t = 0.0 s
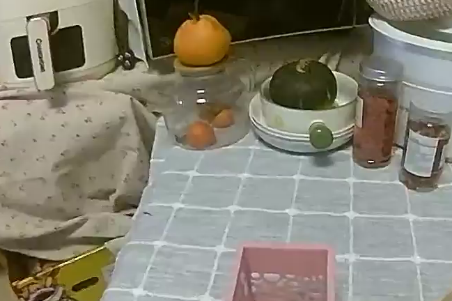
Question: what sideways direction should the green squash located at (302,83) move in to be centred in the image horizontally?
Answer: Left

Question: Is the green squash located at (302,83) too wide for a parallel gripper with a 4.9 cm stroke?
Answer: Yes

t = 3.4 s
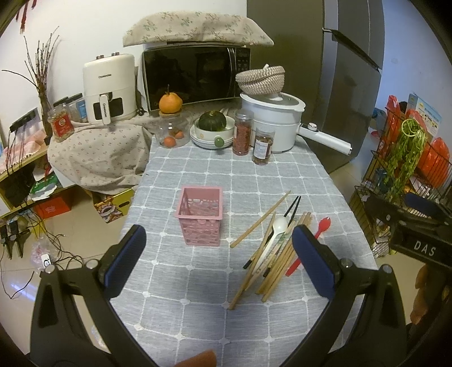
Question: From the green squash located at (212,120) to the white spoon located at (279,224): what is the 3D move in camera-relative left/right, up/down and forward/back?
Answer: Right: 15.4 cm, down: 29.7 cm and back: 21.6 cm

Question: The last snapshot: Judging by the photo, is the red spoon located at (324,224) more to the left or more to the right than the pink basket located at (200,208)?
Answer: Right

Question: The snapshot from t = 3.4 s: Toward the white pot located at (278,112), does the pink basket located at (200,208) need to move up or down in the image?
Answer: Up

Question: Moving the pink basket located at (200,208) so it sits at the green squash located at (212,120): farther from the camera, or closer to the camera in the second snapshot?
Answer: Farther

